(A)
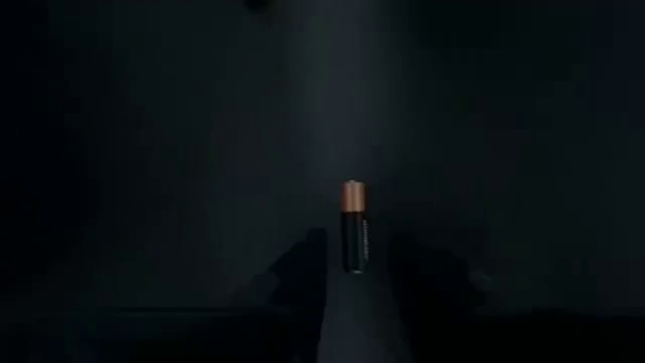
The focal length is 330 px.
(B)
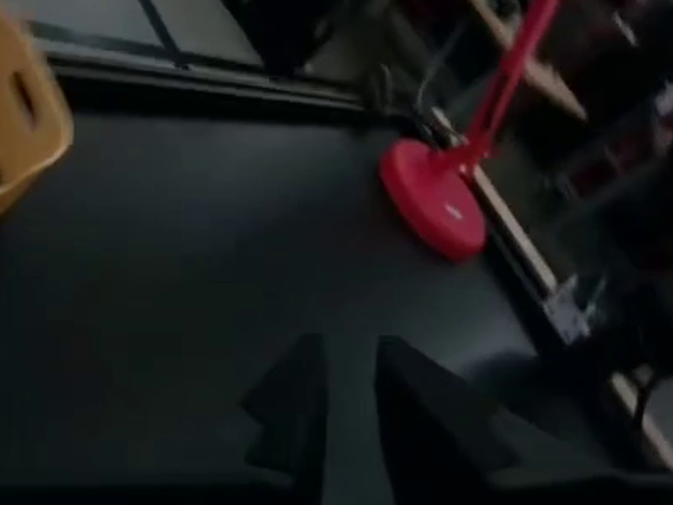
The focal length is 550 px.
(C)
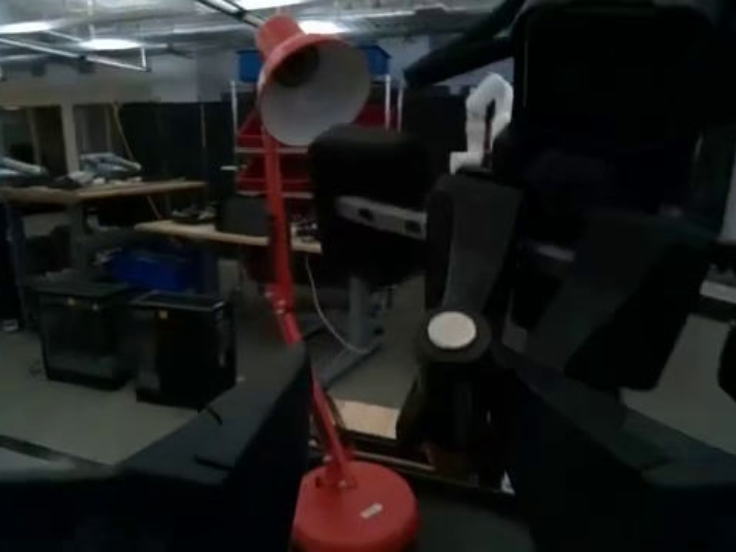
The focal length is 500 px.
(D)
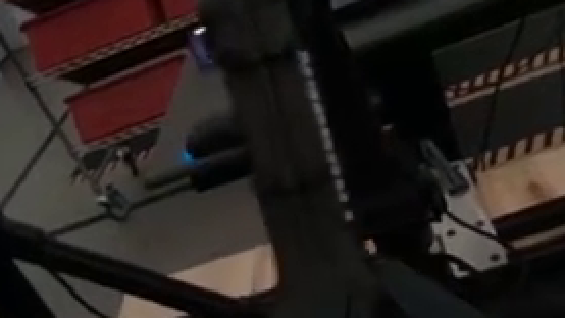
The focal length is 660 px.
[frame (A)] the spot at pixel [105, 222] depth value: 214 mm
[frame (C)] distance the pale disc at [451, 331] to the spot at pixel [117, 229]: 3704 mm
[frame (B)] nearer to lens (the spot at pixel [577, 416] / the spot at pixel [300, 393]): the spot at pixel [300, 393]
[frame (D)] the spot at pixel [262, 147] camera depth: 312 mm
